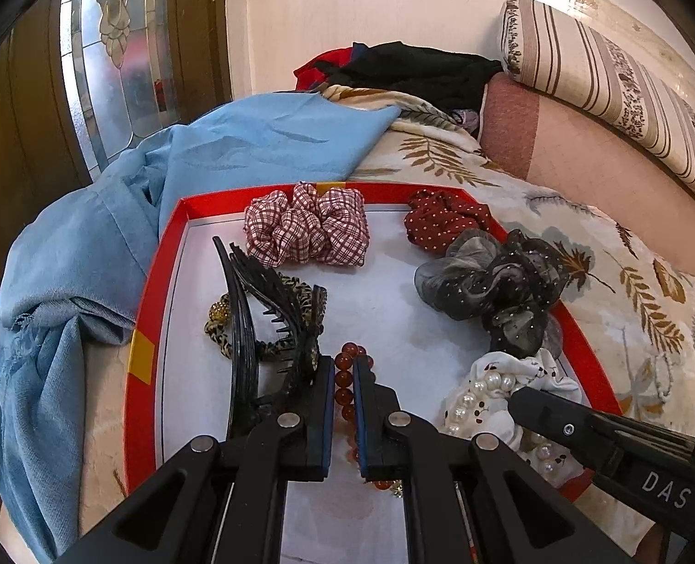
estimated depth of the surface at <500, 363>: 12.5 cm
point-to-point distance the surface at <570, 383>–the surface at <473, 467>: 9.5 cm
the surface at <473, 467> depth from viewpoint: 5.9 cm
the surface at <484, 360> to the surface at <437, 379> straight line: 2.8 cm
